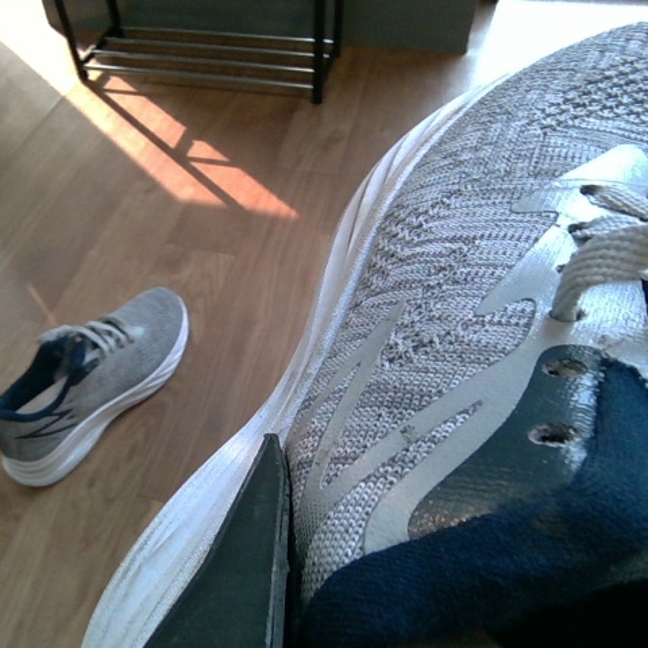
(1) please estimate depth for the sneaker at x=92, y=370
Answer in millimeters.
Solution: around 539 mm
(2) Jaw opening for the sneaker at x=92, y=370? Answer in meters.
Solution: around 0.110 m
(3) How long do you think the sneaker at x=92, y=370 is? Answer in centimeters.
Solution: around 25.4 cm
